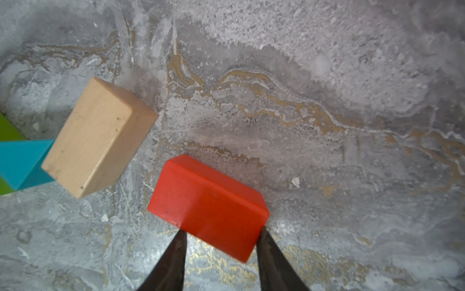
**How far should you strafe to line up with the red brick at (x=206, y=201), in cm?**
Left: 0.9 cm.

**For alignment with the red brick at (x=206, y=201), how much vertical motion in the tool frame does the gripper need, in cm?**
Up: 2.6 cm.

